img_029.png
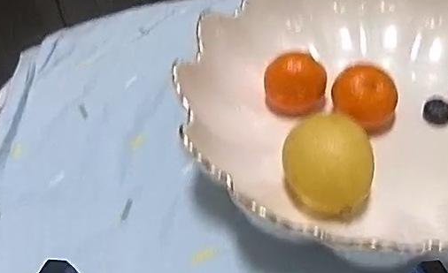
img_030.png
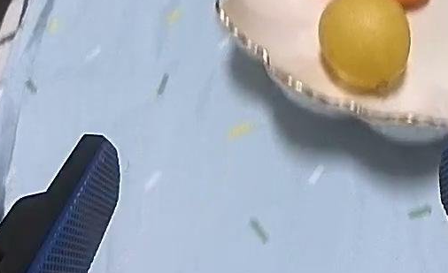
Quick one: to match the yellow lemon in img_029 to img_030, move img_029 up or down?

up

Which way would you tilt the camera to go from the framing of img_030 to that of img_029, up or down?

up

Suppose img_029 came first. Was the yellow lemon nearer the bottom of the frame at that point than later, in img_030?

yes

